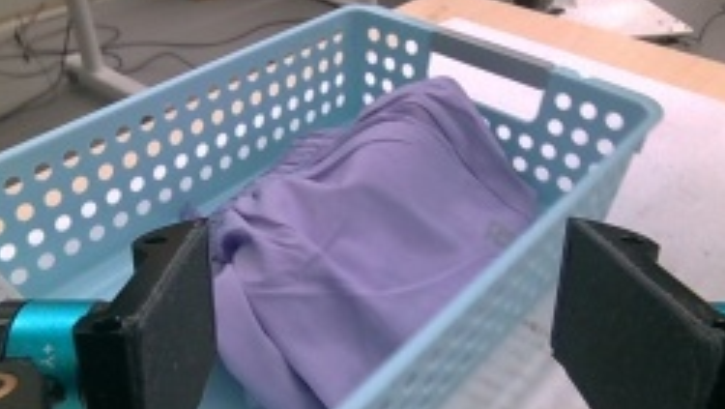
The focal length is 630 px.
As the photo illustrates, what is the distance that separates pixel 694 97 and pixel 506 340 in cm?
32.2

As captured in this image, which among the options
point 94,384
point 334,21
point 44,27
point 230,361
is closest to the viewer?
point 94,384

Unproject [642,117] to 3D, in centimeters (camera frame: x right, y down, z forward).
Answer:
(14.2, -4.4, 33.1)

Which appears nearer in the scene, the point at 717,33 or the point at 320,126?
the point at 320,126

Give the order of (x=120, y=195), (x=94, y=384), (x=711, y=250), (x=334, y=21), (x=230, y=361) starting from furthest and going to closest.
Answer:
(x=334, y=21) → (x=711, y=250) → (x=120, y=195) → (x=230, y=361) → (x=94, y=384)

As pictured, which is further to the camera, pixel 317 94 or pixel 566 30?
pixel 566 30

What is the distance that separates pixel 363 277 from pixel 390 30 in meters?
0.205

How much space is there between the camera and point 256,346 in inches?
9.38

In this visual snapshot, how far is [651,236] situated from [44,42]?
88.42 inches

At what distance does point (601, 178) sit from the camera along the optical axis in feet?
0.927

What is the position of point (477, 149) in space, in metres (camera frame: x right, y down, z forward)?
(0.063, -0.030, 0.359)

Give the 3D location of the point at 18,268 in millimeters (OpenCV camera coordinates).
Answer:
(-170, 31, 300)

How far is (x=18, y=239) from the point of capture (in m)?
0.295

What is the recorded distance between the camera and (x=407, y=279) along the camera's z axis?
0.288 m

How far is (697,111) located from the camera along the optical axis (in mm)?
501

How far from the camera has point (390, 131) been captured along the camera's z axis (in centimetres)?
32.5

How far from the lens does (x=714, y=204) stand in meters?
0.407

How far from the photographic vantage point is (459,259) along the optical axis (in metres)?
0.313

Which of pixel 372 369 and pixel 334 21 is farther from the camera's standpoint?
pixel 334 21

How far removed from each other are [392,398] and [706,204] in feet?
0.949

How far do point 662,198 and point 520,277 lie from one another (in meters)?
0.188

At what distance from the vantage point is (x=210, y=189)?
0.383 m

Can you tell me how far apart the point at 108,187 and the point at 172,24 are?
2.133 meters
